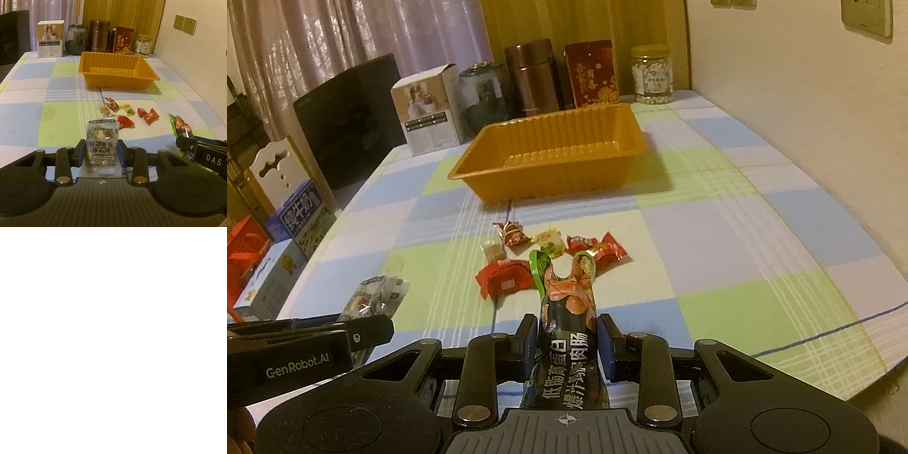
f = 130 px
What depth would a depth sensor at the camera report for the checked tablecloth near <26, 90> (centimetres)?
35.8
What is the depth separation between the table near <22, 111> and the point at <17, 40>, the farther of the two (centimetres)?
27.5
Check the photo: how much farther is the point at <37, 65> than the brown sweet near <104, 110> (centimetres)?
14.3
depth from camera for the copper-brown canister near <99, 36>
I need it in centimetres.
59.6
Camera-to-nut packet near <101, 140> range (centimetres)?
14.8
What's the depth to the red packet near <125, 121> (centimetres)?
31.5
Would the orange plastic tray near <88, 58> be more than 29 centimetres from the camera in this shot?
yes
